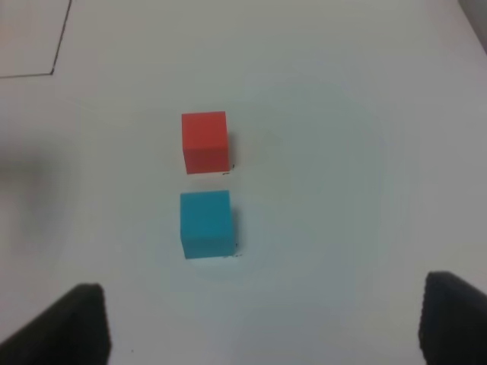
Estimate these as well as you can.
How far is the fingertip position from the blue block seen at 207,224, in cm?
The gap is 24.0 centimeters.
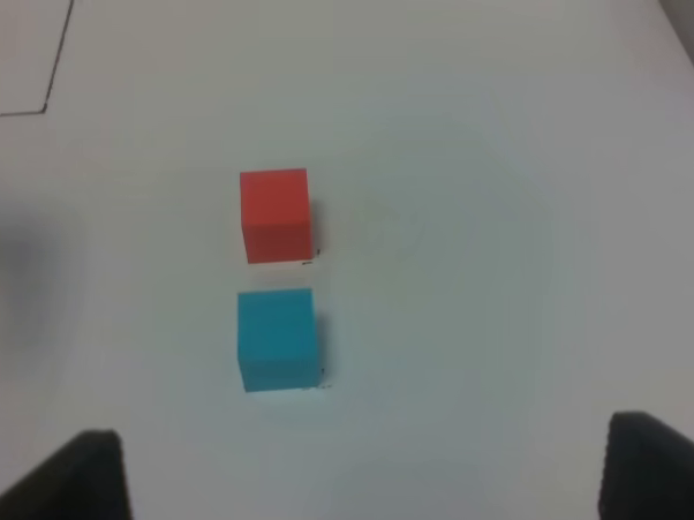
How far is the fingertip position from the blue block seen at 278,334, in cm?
The gap is 24.1 centimeters.
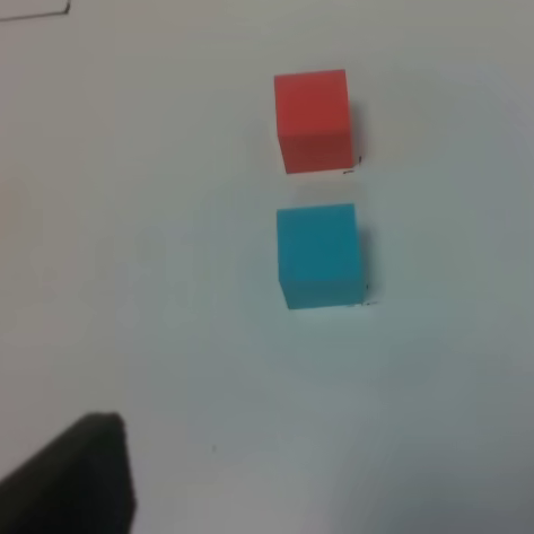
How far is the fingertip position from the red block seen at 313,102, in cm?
The gap is 28.0 centimeters.
